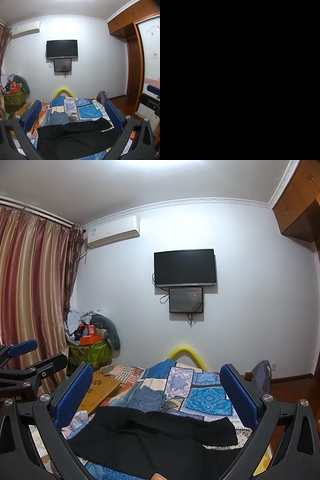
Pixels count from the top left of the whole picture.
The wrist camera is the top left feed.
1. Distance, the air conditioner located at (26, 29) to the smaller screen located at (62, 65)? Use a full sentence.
From the air conditioner located at (26, 29) to the smaller screen located at (62, 65) it is 1.37 metres.
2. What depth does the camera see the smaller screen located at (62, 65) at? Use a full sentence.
Relative to the camera, the smaller screen located at (62, 65) sits at a depth of 1.64 metres.
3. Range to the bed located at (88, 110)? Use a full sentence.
Along the camera's viewing axis, the bed located at (88, 110) is 0.85 metres out.
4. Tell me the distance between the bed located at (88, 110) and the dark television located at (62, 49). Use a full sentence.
The dark television located at (62, 49) lies at a distance from the bed located at (88, 110) of about 1.39 metres.
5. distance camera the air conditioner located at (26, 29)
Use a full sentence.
From the viewpoint of this photo, the air conditioner located at (26, 29) is 1.19 metres away.
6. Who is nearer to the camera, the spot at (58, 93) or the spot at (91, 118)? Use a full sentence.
Of the spot at (91, 118) and the spot at (58, 93), the one nearer the lens is the spot at (91, 118).
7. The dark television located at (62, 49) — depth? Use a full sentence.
As far as I can tell, the dark television located at (62, 49) is 1.58 metres from the camera.
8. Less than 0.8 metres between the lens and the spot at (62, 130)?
Yes.
